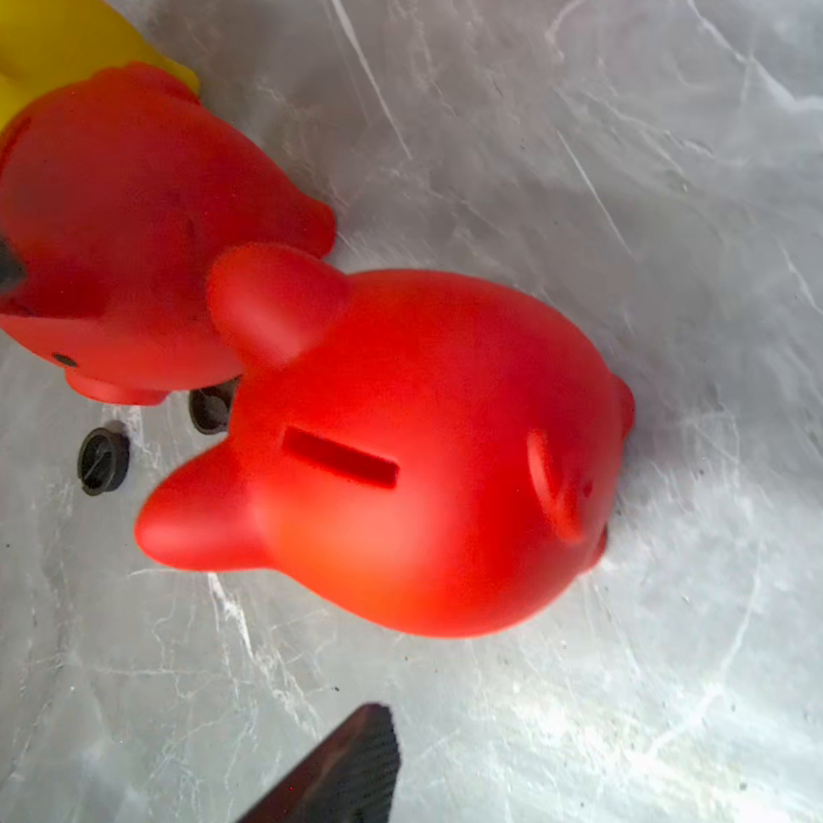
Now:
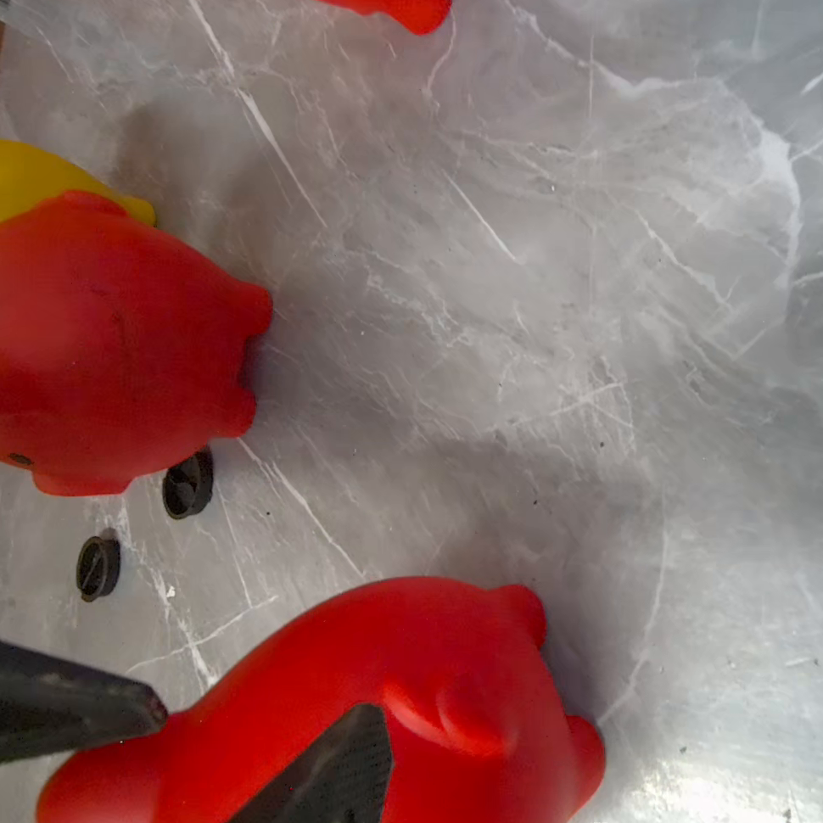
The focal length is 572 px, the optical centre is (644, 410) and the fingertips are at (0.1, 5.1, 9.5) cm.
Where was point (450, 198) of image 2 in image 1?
[562, 166]
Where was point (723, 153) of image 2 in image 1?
out of view
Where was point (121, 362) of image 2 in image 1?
[186, 277]
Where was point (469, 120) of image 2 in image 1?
[596, 84]
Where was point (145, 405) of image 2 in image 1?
[201, 323]
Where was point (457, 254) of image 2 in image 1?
[564, 229]
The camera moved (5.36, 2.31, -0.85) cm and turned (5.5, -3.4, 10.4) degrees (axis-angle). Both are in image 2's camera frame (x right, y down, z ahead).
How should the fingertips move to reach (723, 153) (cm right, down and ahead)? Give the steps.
Match in image 1: out of view, so can't triangulate
Depth by eye ≈ 20.3 cm
Right of the camera ≈ 2.8 cm
Down from the camera ≈ -8.5 cm
From the fingertips = (right, down, depth) - fingertips = (2.8, -8.5, 20.3) - (0.1, 5.1, 9.5) = (2.7, -13.6, 10.8) cm
Would the fingertips close on that exact spot? no
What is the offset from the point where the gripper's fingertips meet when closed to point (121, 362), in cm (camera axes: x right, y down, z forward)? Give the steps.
Match in image 1: (186, 277)
Lens distortion: small
Corrected for the turn = (186, 277) rotated by (-5.5, 3.4, -10.4) degrees = (233, 415)
Parallax in x = 233 - 121 = 112 px
Pixels from centre = 233 - 644 = -411 px
Depth = (focal length × move right - pixels from centre × move ahead) / parallax = (572 × 5.36 - (-411) × (-0.85)) / 112 = (3065.92 - 349.35) / 112 = 2716.57 / 112 = 24.3 cm
Right of the camera = (x - centre x) × depth / focal length = (121 - 644) × 24.3 / 572 = -22.2 cm
Down from the camera = (y - centre y) × depth / focal length = (362 - 410) × 24.3 / 572 = -2.0 cm
From the fingertips = (right, down, depth) - fingertips = (-22.2, -2.0, 24.3) - (0.1, 5.1, 9.5) = (-22.3, -7.1, 14.8) cm
Would the fingertips close on that exact spot? no
